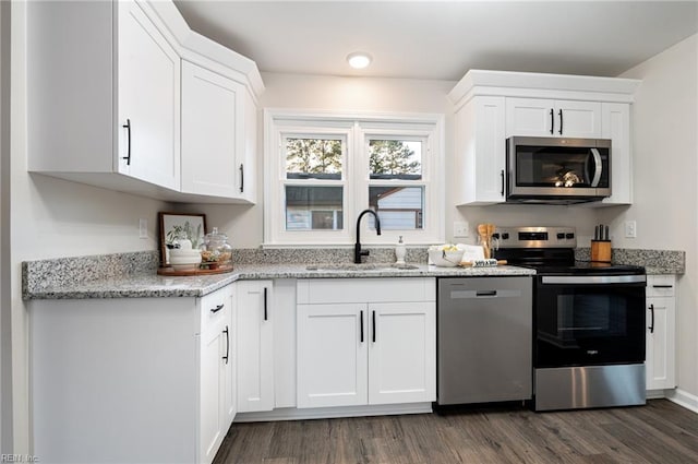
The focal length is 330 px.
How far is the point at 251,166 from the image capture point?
7.71 feet

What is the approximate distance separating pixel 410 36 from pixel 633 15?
127 centimetres

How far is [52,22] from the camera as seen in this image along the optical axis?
1286mm

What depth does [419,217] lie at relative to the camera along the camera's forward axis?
2715 millimetres

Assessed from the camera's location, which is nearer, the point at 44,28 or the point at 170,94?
the point at 44,28

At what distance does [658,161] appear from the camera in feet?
7.60

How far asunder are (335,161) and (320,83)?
1.98 feet

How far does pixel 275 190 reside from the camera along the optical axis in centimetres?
255

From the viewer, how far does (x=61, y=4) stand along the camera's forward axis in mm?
1284

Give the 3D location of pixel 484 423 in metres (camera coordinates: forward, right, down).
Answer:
(1.97, 0.81, 1.14)

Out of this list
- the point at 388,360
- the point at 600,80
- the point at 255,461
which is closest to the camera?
the point at 255,461

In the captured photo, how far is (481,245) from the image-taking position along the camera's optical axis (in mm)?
2627

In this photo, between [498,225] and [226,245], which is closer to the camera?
[226,245]

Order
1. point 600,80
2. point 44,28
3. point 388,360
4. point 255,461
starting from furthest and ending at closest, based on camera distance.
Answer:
point 600,80, point 388,360, point 255,461, point 44,28

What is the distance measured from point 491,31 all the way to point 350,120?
42.8 inches

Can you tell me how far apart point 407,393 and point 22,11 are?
255 cm

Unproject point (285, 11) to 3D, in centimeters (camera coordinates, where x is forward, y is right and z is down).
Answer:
(186, -36, -124)

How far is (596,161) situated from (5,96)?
10.5 ft

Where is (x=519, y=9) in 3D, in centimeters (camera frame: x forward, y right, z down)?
(184, 95, -124)

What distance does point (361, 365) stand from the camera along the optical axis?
6.52ft

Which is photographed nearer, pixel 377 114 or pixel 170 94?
pixel 170 94

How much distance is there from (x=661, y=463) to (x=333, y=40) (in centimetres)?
292

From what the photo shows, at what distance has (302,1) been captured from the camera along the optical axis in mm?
1785
